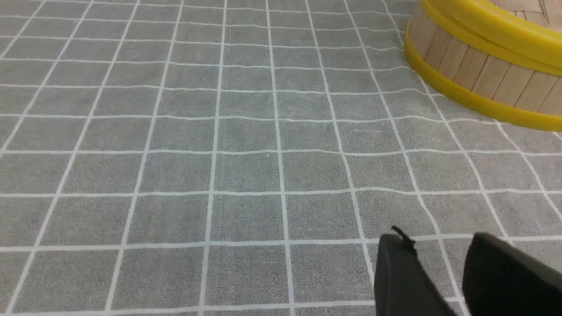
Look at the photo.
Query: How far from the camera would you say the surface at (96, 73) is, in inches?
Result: 12.8 in
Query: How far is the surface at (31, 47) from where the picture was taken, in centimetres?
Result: 34.0 cm
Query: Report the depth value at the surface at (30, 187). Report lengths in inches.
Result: 9.6 in
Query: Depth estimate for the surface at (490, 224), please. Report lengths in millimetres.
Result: 256 mm
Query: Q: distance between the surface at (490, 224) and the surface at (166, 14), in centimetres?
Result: 34.7 cm
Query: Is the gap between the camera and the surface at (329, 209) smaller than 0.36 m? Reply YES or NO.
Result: YES
